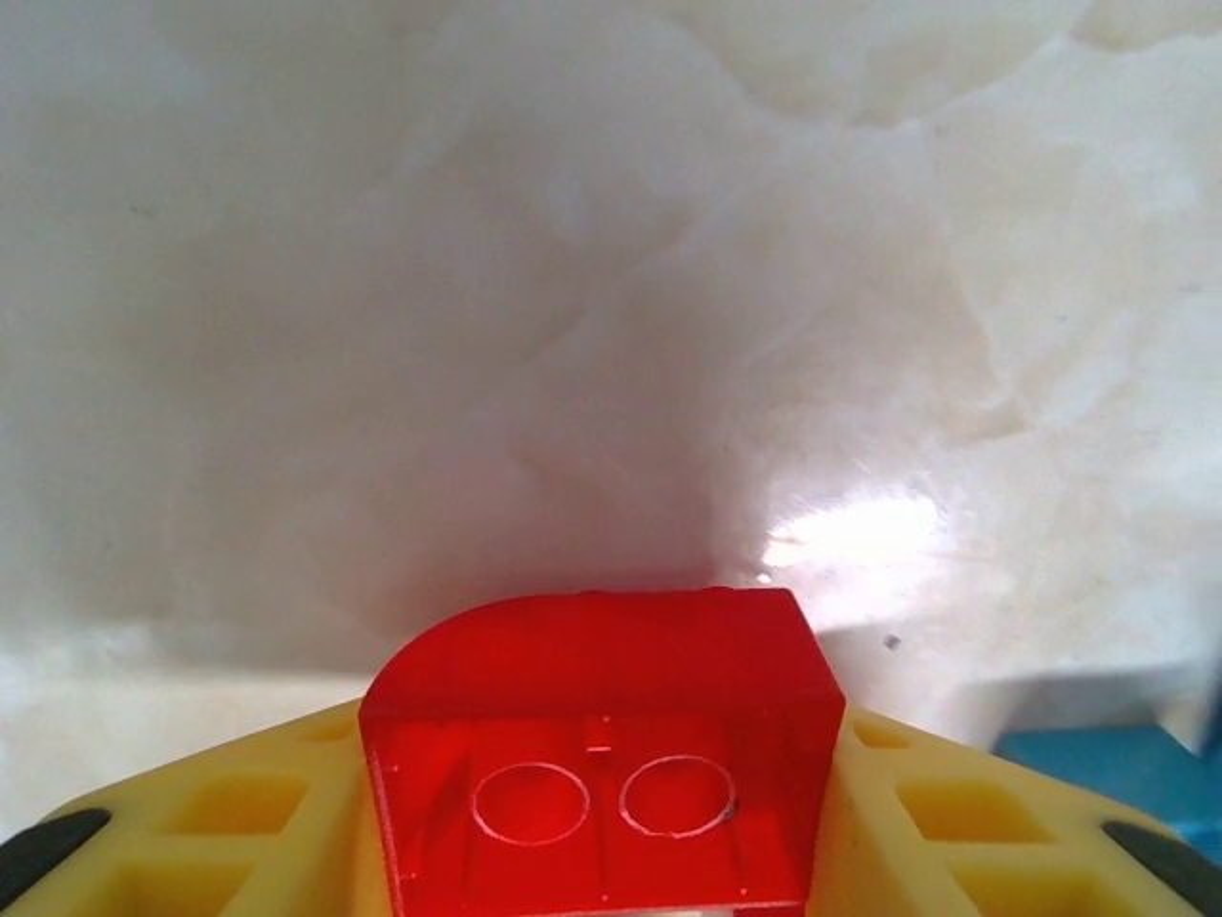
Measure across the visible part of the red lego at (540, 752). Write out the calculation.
True span ~ 4.7 cm
Opposite edges: (367, 752), (831, 752)
Apparent span = 831 - 367 = 464 px
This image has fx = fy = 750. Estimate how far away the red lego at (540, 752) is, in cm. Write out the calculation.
Depth = focal length * true span / apparent span = 750 * 4.7 / 464 = 7.6 cm
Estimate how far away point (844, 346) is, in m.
0.088
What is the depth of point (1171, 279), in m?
0.090
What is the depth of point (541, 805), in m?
0.077
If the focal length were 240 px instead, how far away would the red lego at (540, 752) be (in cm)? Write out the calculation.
Depth = focal length * true span / apparent span = 240 * 4.7 / 464 = 2.4 cm
